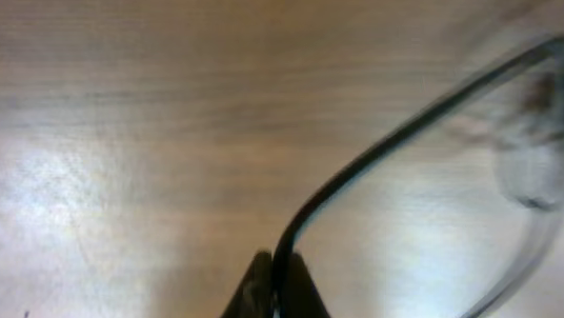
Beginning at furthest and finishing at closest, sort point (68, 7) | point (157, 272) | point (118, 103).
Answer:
point (157, 272), point (118, 103), point (68, 7)

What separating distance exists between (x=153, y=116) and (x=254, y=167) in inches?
2.29

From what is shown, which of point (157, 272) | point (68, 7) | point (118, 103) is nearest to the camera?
point (68, 7)

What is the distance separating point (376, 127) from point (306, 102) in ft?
0.128

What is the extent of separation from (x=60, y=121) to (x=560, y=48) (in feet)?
0.798

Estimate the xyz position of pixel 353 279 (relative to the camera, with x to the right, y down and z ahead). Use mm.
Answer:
(50, 84, 240)

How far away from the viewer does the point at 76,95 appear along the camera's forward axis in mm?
164

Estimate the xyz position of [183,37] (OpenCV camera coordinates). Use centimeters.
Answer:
(-4.4, -5.4, 15.0)

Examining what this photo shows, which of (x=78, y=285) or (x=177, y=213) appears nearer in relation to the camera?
(x=177, y=213)

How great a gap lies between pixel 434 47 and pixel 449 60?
0.011m

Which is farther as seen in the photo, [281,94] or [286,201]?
[286,201]

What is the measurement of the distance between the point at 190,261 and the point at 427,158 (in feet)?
0.528

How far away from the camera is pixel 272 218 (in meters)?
0.208

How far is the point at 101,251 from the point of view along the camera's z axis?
0.222 m

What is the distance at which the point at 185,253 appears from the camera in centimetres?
22.3

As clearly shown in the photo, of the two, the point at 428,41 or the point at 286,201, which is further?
the point at 286,201

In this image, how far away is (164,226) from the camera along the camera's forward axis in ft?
0.691

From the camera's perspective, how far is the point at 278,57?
6.09 inches

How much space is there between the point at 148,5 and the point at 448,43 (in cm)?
13.3

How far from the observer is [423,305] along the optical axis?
0.846 feet

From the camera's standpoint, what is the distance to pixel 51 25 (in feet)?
0.480

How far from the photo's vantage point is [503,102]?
0.551 feet

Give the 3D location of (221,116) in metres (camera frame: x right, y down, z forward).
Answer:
(-0.030, -0.021, 0.171)
